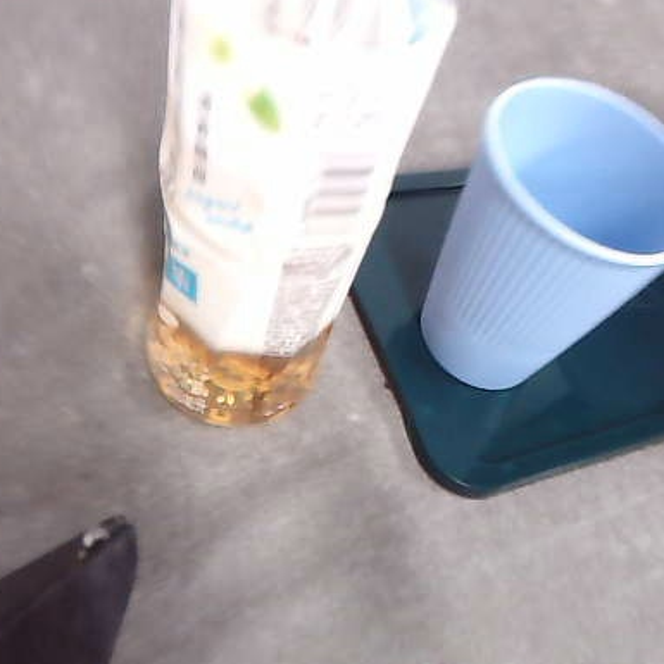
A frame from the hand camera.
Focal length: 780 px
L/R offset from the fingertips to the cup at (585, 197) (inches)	right by 2.4
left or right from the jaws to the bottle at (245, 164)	left
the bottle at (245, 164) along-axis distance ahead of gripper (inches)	3.6
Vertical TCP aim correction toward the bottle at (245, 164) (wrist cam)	up
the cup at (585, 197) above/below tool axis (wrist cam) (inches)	up by 0.6
